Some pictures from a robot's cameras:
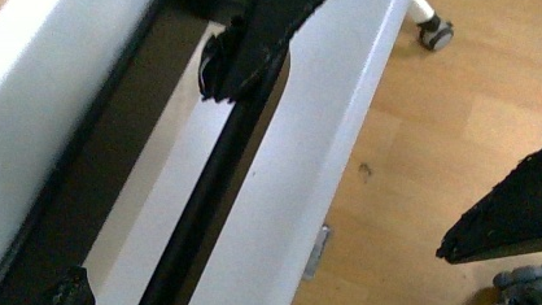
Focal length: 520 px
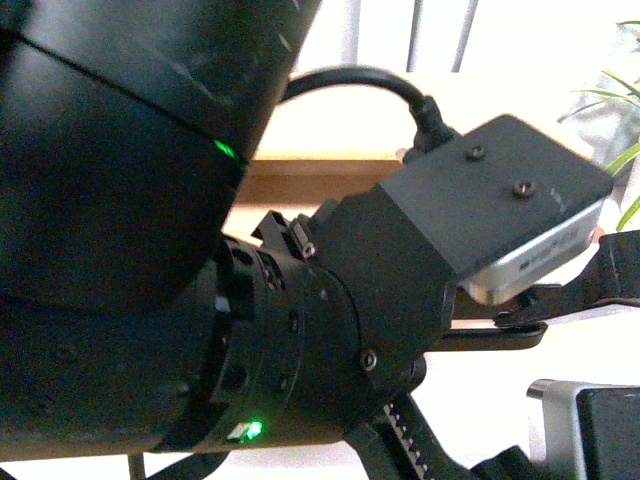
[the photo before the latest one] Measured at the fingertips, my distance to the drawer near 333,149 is 0.189 metres.
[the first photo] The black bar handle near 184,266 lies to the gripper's left.
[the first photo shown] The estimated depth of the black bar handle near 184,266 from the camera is 0.106 metres.
